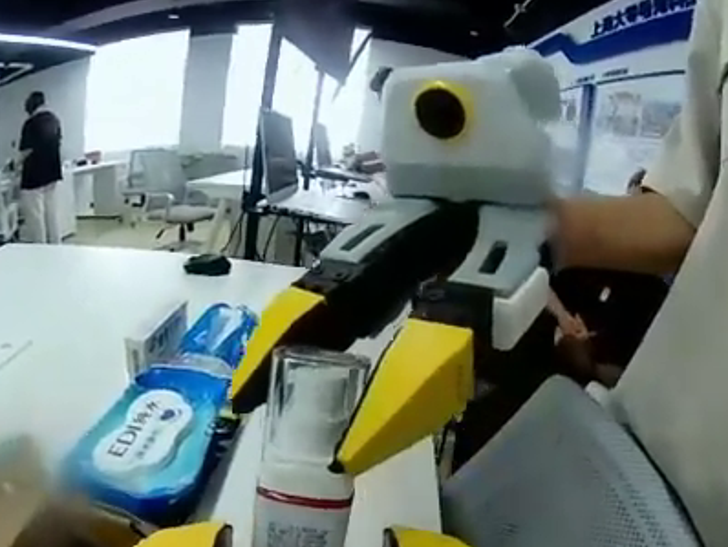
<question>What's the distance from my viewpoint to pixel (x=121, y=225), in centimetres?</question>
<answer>About 363.2 cm</answer>
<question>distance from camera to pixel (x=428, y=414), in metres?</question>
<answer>About 0.093 m</answer>
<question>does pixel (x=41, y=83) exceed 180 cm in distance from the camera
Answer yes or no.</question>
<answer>Yes</answer>
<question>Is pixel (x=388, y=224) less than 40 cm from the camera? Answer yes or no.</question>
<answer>Yes</answer>
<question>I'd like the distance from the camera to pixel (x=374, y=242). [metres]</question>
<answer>About 0.164 m</answer>
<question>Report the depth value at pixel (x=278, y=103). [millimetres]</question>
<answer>About 1035 mm</answer>
